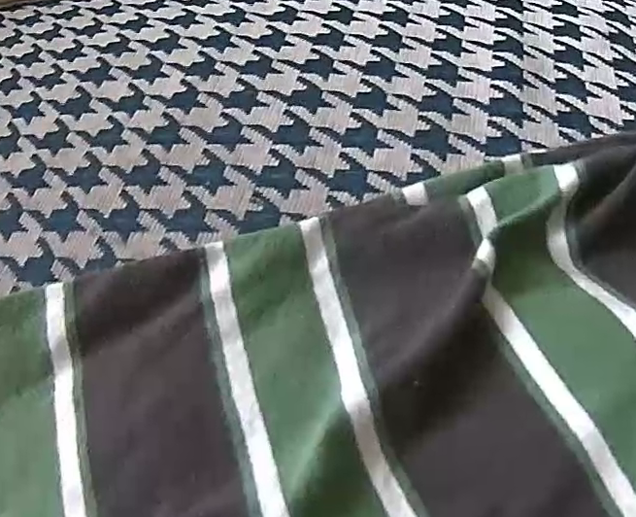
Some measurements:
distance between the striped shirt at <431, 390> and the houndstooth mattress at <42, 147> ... 192mm
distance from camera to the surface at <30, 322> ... 200mm
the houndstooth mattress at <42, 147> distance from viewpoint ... 278mm
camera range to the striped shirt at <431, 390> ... 173mm
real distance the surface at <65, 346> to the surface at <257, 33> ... 178mm
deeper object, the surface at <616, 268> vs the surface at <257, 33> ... the surface at <257, 33>
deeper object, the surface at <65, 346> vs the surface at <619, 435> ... the surface at <65, 346>
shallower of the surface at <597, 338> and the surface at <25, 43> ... the surface at <597, 338>
